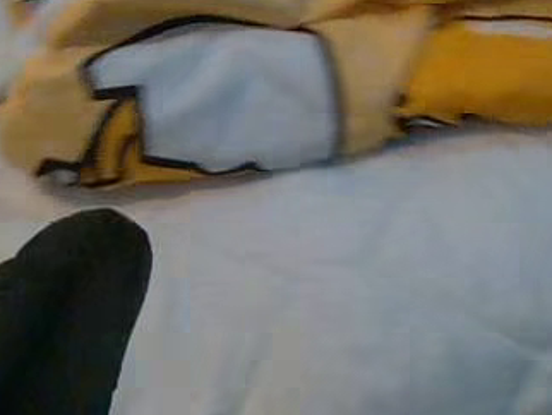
> Find the distance between the point at (251, 57) and the camera. Report lengths in cm. Leave out the unit.
38.3
> Find the distance between the point at (225, 91) and the camera. Report lengths in cm. Leave out the unit.
37.9
> Find the distance between the point at (222, 11) and the camera. Report lengths in cm. Leave out the unit.
38.5
> Find the distance between the point at (91, 95) and the camera. Report lengths in cm. Leave out the unit.
36.8
> Find the distance between the point at (199, 72) and the camera. Report lengths in cm. Leave out the unit.
37.8
